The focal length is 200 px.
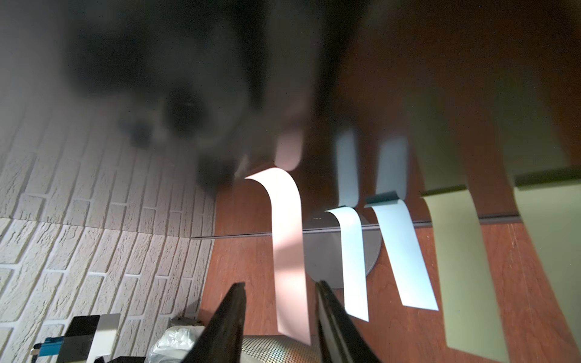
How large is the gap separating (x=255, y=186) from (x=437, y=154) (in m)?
0.087

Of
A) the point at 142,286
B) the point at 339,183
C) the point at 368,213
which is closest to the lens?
the point at 339,183

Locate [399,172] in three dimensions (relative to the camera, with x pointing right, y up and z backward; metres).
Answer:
(0.053, 0.002, -0.092)

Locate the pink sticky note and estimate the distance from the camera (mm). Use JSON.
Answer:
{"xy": [288, 251], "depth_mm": 92}

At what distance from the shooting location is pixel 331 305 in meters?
0.077

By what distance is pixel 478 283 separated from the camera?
9.1 centimetres

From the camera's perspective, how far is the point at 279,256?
0.095m

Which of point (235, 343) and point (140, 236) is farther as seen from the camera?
point (140, 236)

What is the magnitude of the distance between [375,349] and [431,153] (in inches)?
13.99

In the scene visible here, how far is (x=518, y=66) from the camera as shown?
1.66 inches

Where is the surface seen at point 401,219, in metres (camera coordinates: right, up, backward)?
(0.074, -0.024, -0.125)

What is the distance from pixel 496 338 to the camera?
0.268ft

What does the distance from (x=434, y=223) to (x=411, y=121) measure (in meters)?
0.076

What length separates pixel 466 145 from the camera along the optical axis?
0.070m

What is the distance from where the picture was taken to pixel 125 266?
0.656 metres

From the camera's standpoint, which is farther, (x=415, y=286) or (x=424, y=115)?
(x=415, y=286)

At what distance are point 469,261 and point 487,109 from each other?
7.6 cm

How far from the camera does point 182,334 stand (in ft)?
0.772
